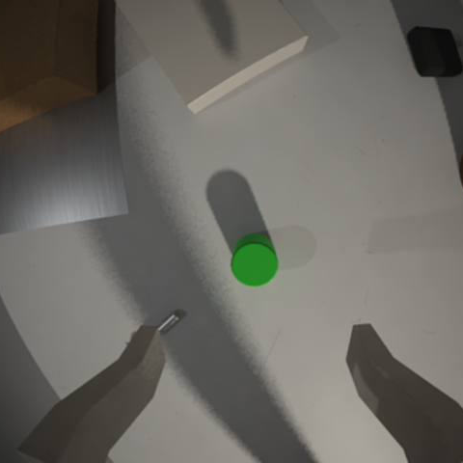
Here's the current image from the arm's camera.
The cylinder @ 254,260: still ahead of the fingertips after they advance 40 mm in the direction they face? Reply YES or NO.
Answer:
YES
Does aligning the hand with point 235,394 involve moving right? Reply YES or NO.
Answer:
NO
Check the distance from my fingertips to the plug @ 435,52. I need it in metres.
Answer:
approximately 0.265 m
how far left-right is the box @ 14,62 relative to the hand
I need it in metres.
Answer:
left: 0.186 m
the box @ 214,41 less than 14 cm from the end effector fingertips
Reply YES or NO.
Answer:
NO
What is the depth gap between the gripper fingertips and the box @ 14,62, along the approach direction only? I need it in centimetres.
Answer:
approximately 7.6 cm
